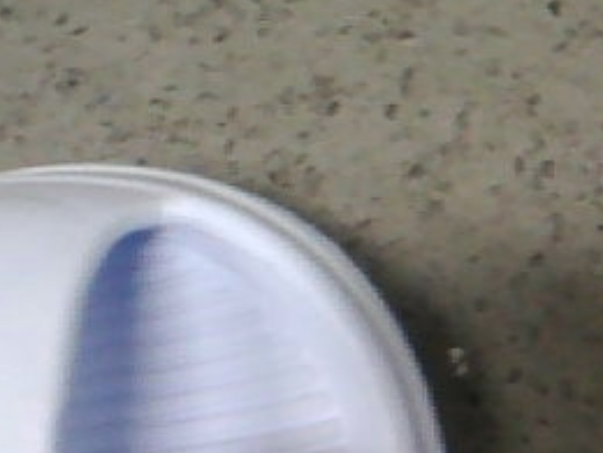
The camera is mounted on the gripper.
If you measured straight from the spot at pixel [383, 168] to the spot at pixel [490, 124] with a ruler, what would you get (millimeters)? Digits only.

20

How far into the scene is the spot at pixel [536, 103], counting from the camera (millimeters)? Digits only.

193

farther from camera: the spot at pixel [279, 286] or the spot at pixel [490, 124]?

spot at pixel [490, 124]

